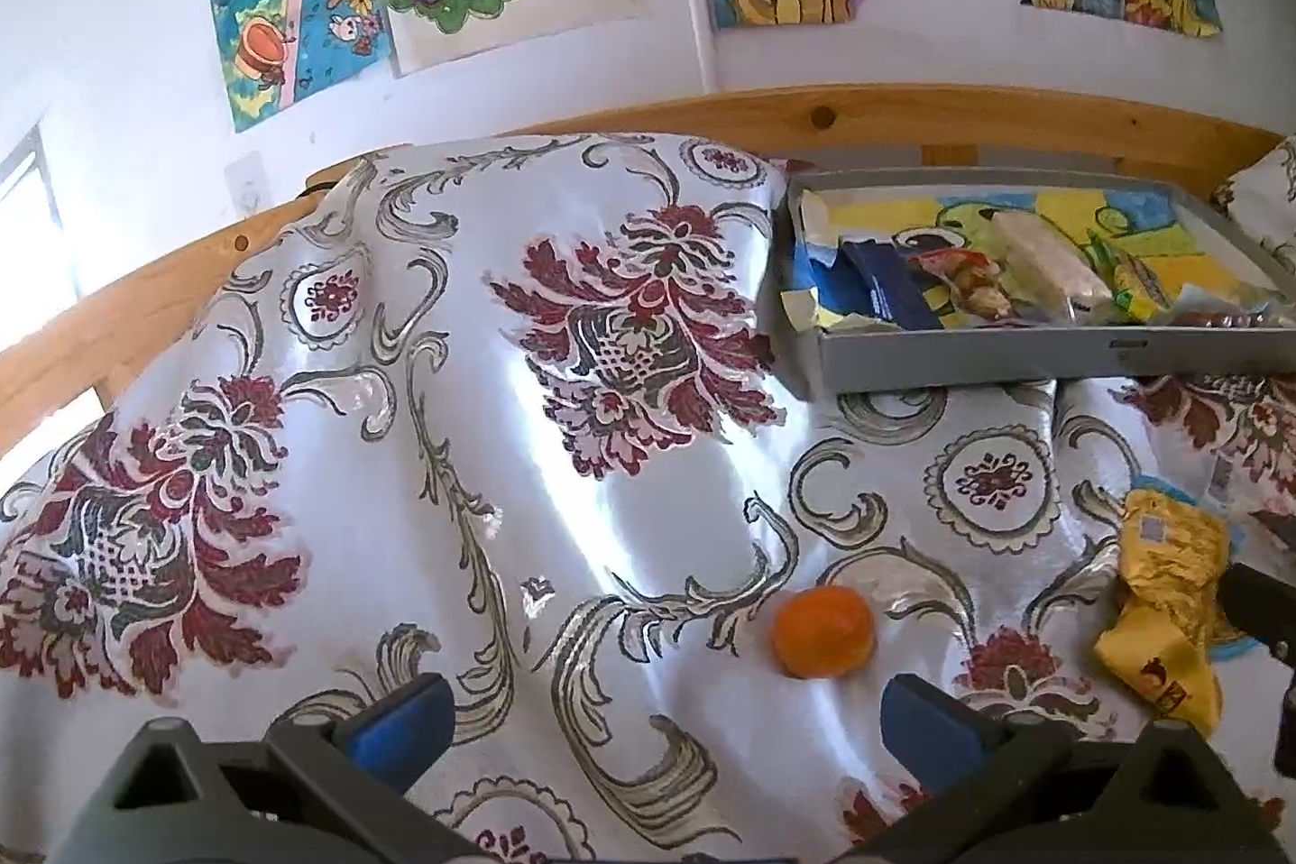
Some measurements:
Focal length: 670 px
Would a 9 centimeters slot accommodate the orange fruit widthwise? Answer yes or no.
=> yes
